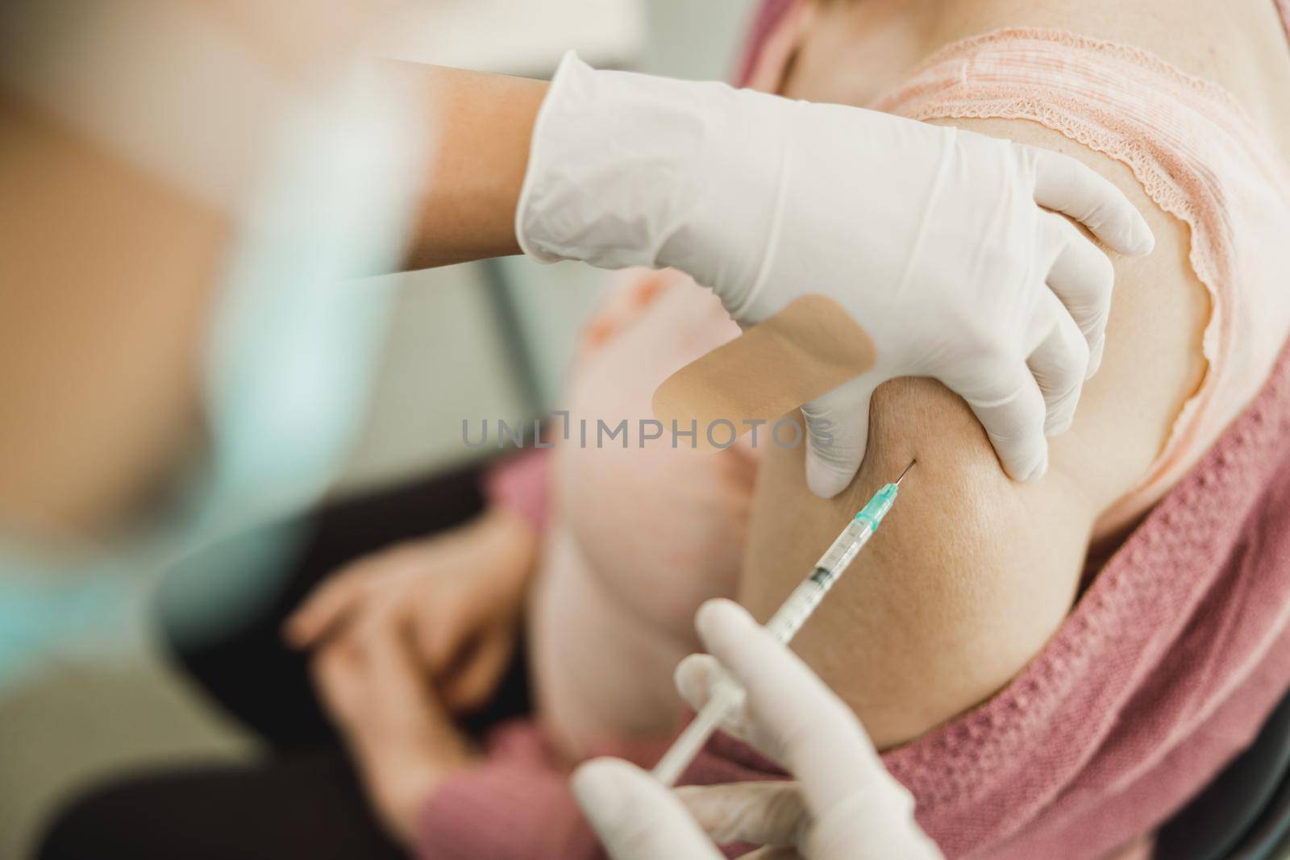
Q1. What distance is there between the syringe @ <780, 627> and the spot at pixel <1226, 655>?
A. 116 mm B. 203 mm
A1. B

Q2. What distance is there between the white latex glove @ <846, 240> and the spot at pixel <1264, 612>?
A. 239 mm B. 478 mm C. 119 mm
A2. A

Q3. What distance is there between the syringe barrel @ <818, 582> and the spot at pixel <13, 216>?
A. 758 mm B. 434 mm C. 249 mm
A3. C

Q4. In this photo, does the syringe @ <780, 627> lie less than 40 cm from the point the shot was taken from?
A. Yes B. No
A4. A

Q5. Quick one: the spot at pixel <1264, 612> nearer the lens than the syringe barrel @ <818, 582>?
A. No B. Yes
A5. A

